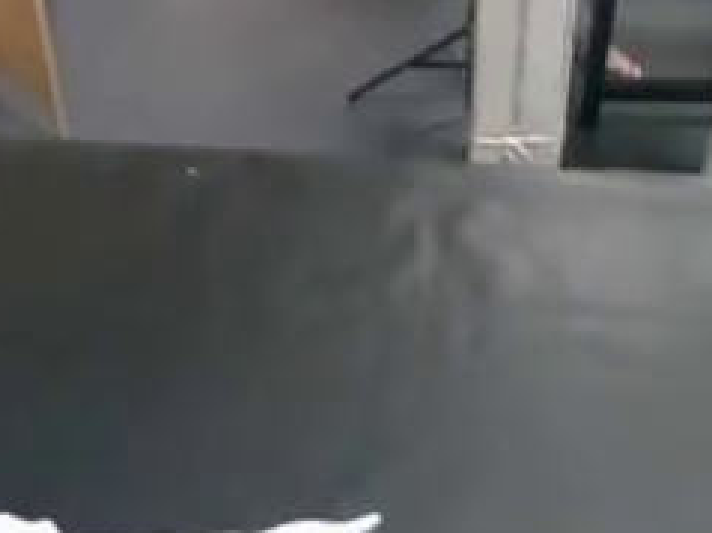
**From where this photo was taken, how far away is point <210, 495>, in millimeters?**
353 mm

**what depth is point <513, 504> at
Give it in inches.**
13.8 in

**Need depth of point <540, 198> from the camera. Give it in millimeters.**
520 mm

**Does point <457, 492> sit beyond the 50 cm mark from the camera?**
no

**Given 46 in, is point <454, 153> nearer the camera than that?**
no

